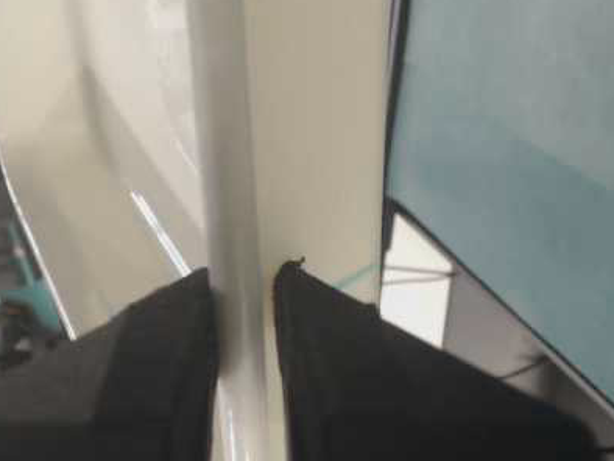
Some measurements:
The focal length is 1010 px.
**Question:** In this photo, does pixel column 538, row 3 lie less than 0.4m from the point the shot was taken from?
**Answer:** no

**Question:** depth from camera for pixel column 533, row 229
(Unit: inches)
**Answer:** 30.5in

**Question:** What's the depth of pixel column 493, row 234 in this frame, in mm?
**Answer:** 826mm

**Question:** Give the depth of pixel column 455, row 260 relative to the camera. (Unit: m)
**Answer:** 0.885m

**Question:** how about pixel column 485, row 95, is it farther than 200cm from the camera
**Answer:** no

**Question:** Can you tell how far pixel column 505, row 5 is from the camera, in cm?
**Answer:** 76.3cm

